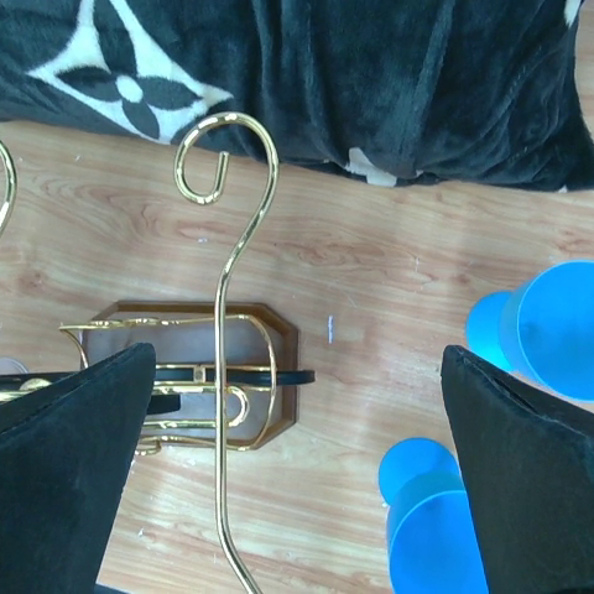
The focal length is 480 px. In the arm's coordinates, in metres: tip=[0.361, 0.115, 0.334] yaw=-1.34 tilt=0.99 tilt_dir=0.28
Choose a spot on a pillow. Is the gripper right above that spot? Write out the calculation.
Pillow: at (432, 92)
Going straight down, the gripper lands at: (338, 353)
Error right in the picture ~ 0.064 m
Error up in the picture ~ 0.151 m
Picture right, in the arm's axes = (cos(yaw), sin(yaw)) = (cos(-1.34), sin(-1.34)) = (0.229, -0.973)
Picture up, in the arm's axes = (-sin(yaw), cos(yaw)) = (0.973, 0.229)
Move = error right * picture right + error up * picture up = 0.064 * (0.229, -0.973) + 0.151 * (0.973, 0.229) = (0.162, -0.028) m
New position = tip + move = (0.361, 0.115) + (0.162, -0.028) = (0.523, 0.087) m
Length of the move = sqrt(0.162**2 + (-0.028)**2) = 0.164 m
Lined up (within 0.02 m)? 0.164 >= 0.02, so no
